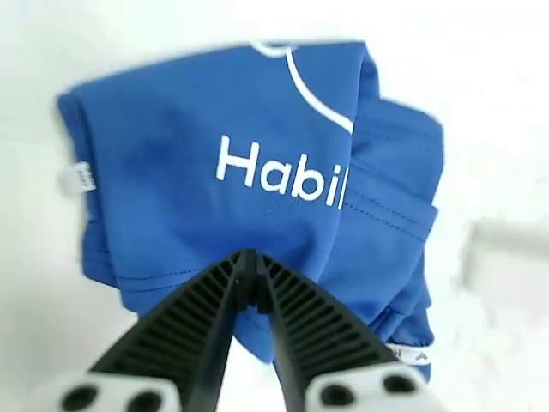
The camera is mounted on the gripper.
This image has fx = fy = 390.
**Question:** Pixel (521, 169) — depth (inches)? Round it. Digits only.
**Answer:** 8

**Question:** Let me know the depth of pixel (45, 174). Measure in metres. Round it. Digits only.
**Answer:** 0.21

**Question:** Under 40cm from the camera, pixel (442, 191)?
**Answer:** Yes.

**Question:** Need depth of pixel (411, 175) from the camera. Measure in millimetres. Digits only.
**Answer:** 186

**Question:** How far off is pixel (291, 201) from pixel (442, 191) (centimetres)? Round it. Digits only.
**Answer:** 9

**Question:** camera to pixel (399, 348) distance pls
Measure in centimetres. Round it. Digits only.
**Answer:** 20

